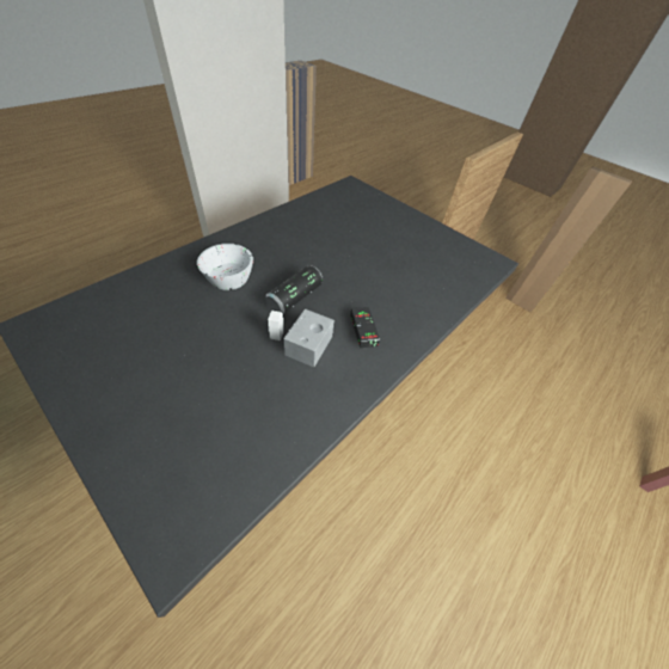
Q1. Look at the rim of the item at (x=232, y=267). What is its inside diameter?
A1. 0.11 meters

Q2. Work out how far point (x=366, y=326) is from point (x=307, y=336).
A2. 0.13 meters

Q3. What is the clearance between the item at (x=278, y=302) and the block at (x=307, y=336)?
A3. 0.05 meters

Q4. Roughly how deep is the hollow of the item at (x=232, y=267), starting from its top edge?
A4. 0.04 meters

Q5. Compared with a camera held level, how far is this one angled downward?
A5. 50 deg

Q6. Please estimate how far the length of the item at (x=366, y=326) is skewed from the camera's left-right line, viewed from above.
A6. 79 deg

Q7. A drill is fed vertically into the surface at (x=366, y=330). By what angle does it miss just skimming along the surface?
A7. 89 deg

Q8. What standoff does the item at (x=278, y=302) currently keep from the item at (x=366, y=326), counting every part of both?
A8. 0.10 meters

